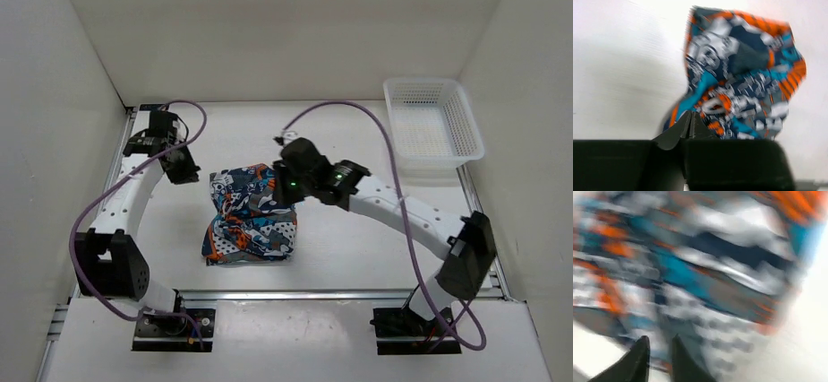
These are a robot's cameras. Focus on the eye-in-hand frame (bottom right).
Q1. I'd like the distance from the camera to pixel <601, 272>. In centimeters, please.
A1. Looks like 33.6 centimeters.

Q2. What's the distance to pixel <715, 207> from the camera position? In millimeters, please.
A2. It's about 298 millimeters away.

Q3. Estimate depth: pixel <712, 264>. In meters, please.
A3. Close to 0.305 meters.

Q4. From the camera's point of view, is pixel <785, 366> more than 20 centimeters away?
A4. Yes

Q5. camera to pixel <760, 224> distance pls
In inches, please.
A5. I'd say 11.6 inches.

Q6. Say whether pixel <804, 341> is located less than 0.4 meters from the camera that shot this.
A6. Yes

